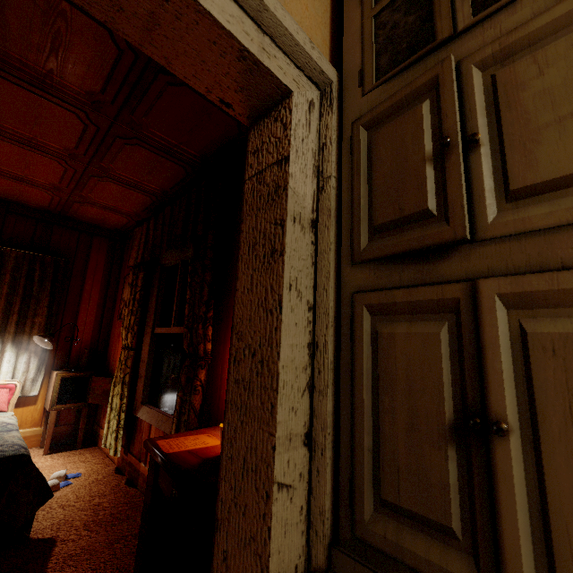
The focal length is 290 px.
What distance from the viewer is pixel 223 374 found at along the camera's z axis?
2.02m

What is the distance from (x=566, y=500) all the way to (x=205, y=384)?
5.98 ft

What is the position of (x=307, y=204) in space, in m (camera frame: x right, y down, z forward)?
(0.06, -0.25, 0.88)

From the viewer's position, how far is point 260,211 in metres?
0.90

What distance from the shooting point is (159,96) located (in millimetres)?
1901

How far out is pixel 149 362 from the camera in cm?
297

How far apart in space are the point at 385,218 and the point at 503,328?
0.37 m

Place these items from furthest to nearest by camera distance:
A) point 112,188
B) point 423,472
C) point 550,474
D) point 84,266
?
point 84,266 > point 112,188 > point 423,472 > point 550,474

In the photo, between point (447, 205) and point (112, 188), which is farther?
point (112, 188)

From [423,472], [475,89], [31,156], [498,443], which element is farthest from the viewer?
[31,156]

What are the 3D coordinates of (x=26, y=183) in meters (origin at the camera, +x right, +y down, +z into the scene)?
(-2.79, -1.11, 3.08)

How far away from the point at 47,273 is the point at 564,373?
4709mm

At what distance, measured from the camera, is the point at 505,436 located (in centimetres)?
52

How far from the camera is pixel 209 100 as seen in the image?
192 centimetres

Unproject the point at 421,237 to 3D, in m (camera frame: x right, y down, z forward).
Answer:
(0.32, -0.12, 0.68)

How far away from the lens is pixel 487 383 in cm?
55

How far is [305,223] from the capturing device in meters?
0.87

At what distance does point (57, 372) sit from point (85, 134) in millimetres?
2728

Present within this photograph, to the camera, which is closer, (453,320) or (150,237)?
(453,320)

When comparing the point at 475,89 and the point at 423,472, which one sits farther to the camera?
the point at 475,89

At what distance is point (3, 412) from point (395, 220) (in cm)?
419

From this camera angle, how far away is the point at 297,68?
3.03 ft

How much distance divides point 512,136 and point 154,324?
125 inches
